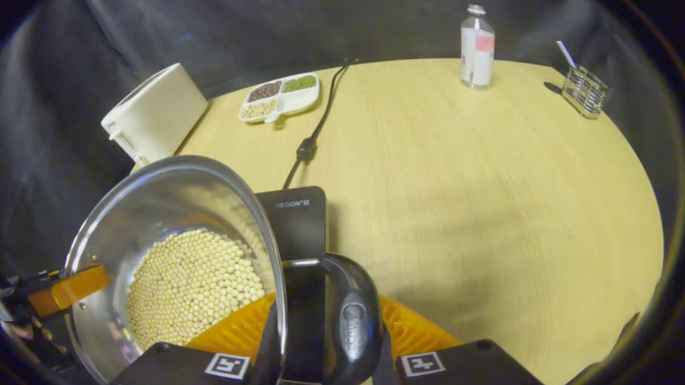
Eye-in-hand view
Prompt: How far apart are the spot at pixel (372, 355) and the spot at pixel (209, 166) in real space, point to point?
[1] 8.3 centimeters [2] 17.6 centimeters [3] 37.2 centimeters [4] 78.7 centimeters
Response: 2

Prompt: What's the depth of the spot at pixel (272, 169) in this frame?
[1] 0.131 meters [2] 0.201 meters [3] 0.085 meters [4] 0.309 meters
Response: 4

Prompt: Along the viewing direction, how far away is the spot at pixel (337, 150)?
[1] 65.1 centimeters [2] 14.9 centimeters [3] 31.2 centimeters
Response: 3

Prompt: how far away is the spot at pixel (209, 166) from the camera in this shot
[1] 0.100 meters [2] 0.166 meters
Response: 2

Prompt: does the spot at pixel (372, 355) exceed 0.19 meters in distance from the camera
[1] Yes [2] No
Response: 2

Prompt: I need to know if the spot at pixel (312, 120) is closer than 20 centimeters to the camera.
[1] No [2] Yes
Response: 1

